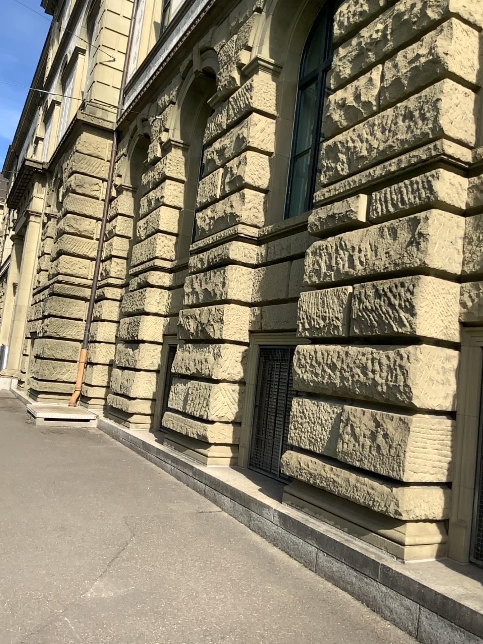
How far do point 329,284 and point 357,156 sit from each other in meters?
1.21

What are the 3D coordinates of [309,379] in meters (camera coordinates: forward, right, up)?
(4.92, 0.63, -0.60)

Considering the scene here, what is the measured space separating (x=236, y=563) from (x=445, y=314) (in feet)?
8.04

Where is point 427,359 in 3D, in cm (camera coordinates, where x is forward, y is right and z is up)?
(388, 135, -32)

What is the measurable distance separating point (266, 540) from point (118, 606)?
1601mm

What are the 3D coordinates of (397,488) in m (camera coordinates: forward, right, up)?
(3.80, 1.11, -1.23)

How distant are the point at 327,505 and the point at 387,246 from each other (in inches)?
87.6

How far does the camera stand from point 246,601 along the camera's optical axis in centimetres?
352

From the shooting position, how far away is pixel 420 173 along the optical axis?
13.9 ft

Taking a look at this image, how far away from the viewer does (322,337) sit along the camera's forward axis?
15.8 feet

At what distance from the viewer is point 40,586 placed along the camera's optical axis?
10.9 ft

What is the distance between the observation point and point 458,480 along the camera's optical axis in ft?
12.6

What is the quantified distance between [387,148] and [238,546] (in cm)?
356

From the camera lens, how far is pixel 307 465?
4.79m

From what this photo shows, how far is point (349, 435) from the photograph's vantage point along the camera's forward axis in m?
4.28

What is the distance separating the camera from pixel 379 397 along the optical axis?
13.3 feet

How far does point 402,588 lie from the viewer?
3.45 metres
